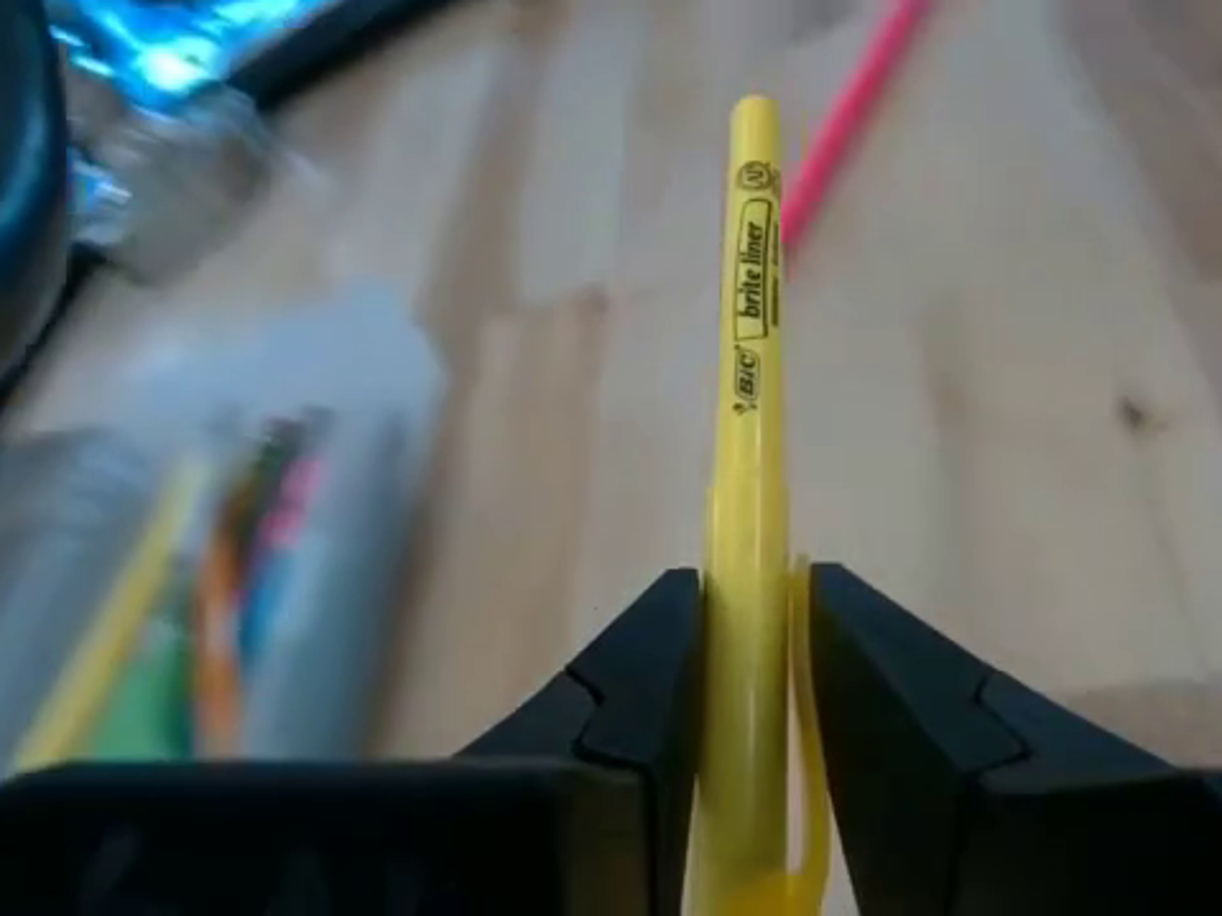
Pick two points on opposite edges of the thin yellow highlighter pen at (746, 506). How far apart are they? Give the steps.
Actual size ≈ 1.1 cm
Edge pixels: (709, 505), (786, 508)
Apparent size = √((786 − 709)² + (508 − 505)²) = 77 px
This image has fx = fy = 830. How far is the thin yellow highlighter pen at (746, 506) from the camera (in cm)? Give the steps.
Distance from the camera = focal length × actual size ÷ apparent size = 830 × 1.1 ÷ 77 = 11.9 cm
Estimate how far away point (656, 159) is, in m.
0.277
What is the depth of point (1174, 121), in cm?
18.4
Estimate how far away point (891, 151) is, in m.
0.223
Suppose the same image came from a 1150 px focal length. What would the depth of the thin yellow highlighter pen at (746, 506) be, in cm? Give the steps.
Distance from the camera = focal length × actual size ÷ apparent size = 1150 × 1.1 ÷ 77 = 16.4 cm
